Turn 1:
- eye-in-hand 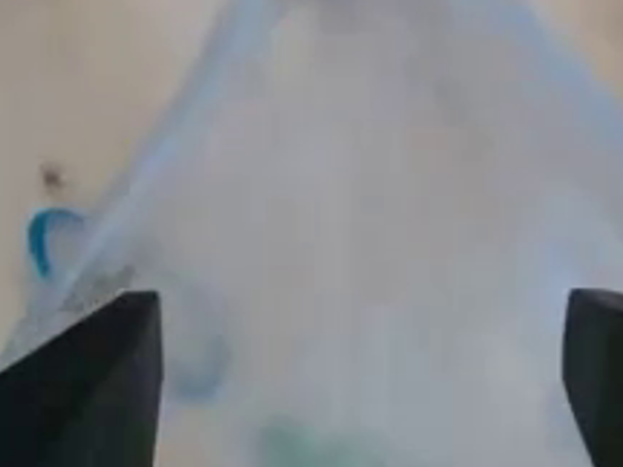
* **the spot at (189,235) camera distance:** 303 mm
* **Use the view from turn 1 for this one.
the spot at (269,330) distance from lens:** 297 mm
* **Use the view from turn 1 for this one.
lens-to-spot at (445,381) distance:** 299 mm
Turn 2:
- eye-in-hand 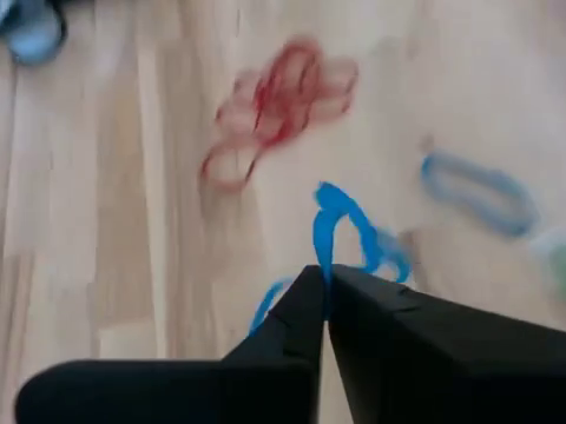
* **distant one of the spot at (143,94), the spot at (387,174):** The spot at (143,94)
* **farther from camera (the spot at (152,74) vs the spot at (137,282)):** The spot at (152,74)
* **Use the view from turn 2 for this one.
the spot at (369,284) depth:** 89 mm
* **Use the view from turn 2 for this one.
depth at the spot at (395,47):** 304 mm
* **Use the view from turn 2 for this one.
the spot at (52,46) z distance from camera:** 382 mm
